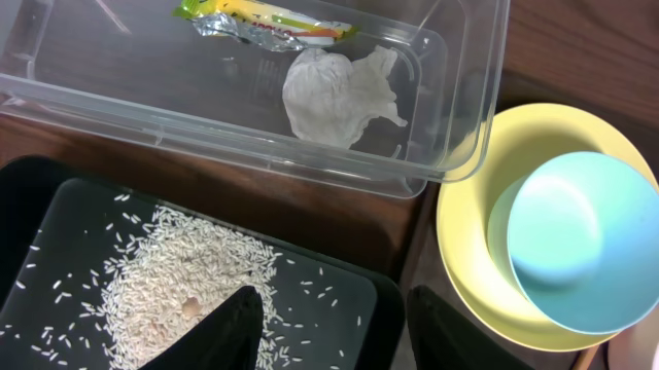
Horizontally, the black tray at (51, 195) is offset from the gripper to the left.
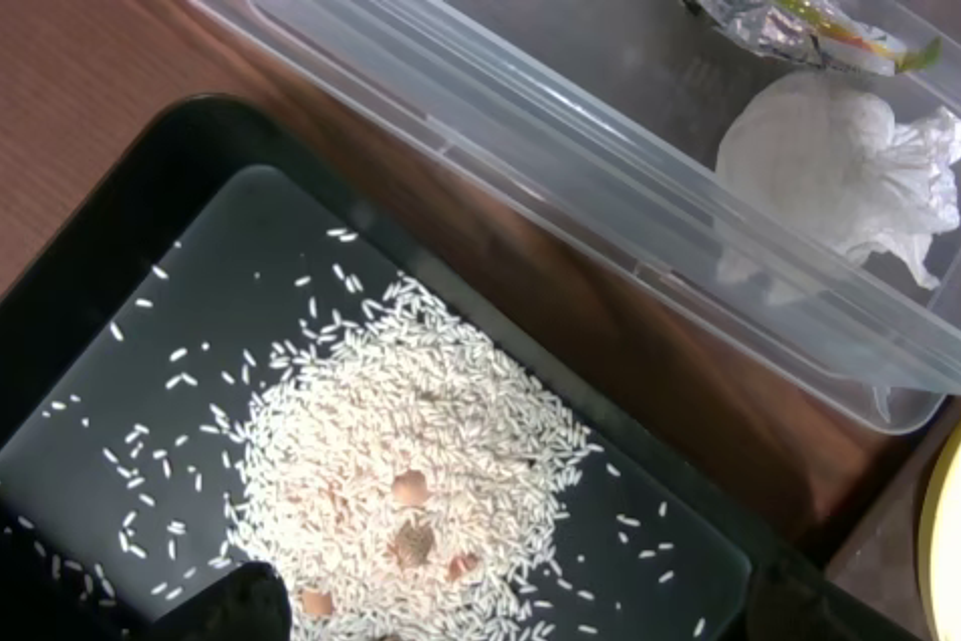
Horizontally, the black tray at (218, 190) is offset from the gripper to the left.
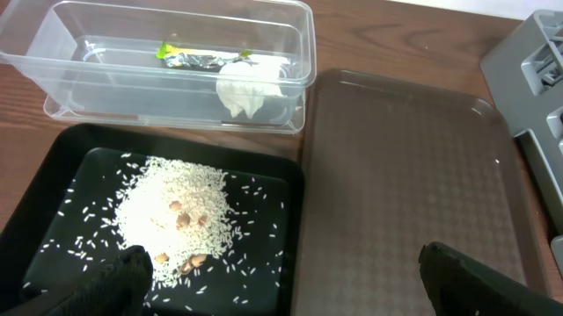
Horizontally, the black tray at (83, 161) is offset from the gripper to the left.
